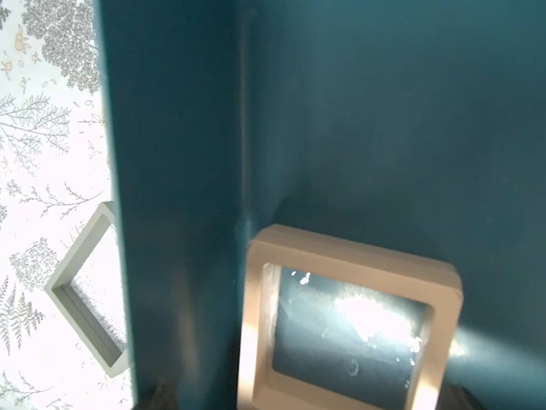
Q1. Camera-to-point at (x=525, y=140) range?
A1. 9.5 centimetres

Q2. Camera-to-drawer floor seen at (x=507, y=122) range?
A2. 9.6 centimetres

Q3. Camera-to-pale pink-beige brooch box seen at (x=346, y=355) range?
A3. 12.5 centimetres

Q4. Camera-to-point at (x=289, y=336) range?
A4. 13.3 centimetres

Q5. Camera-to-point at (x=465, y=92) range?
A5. 9.9 centimetres

